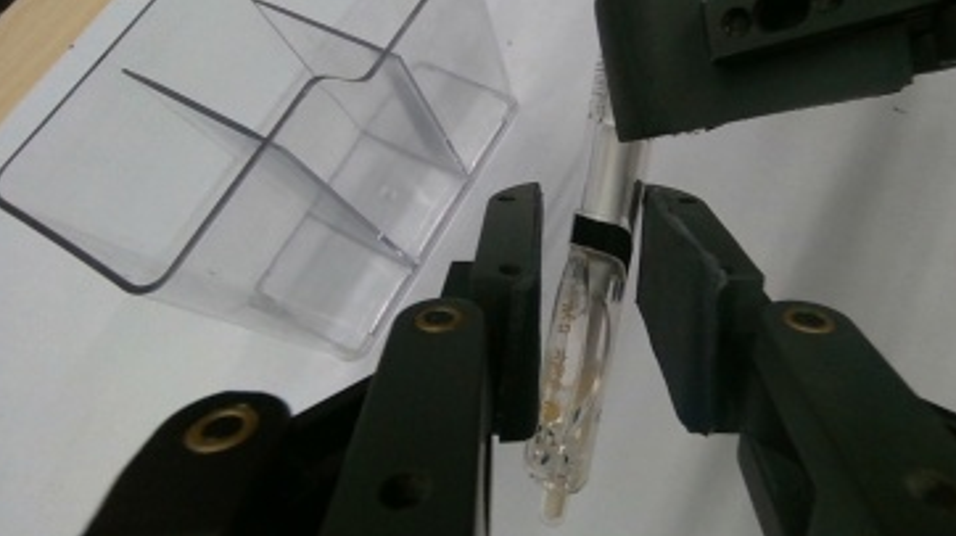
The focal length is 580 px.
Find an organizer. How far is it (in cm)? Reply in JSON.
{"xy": [246, 167], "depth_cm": 12.8}
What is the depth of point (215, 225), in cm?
12.6
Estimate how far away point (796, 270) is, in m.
0.21
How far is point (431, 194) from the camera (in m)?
0.21
